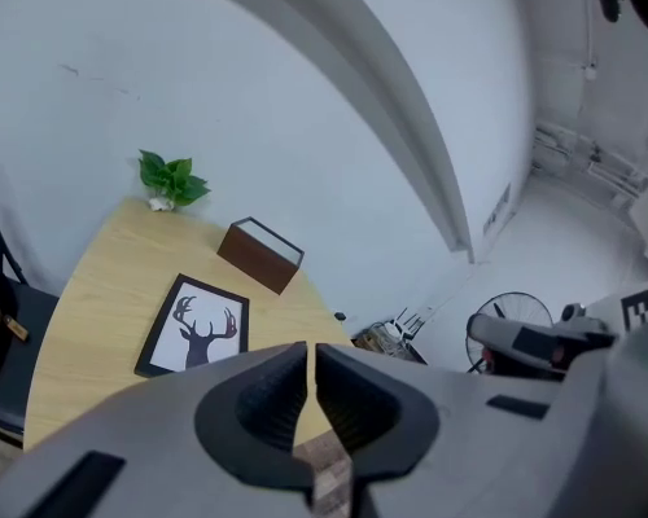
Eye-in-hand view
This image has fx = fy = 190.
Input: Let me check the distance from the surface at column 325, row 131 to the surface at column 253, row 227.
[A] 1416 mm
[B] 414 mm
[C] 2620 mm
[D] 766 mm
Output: [B]
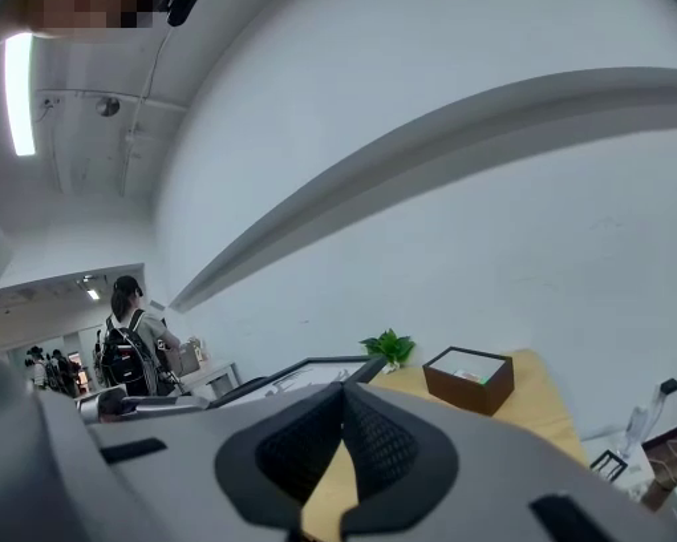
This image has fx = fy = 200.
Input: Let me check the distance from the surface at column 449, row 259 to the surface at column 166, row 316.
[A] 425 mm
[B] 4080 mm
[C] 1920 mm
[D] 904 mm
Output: [B]
